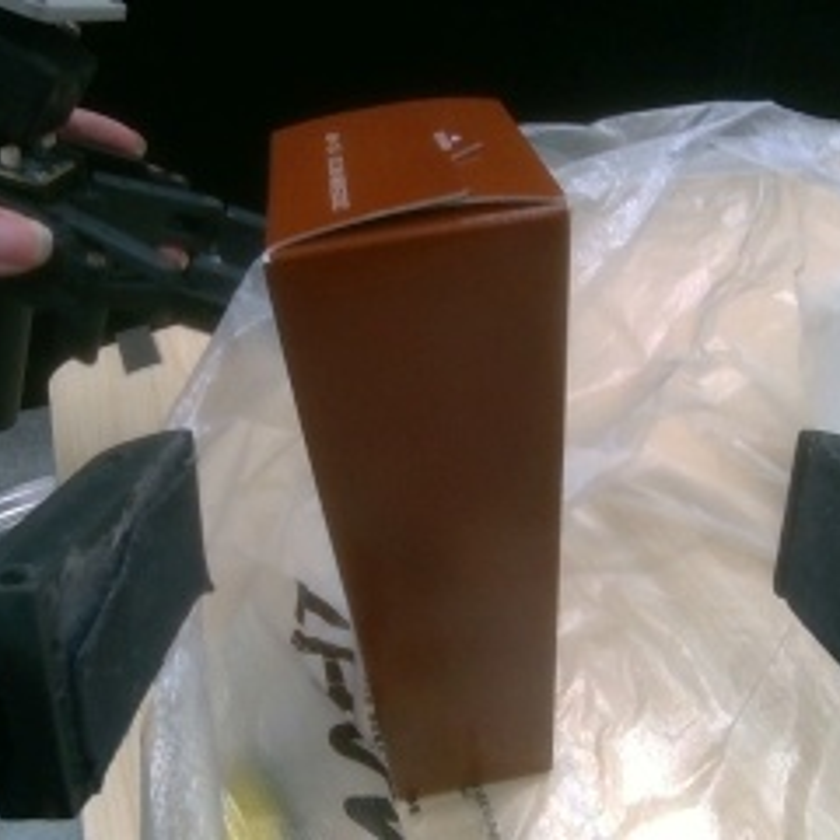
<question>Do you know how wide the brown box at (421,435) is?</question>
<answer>about 4.8 centimetres</answer>
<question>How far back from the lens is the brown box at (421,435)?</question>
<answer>about 13.8 centimetres</answer>
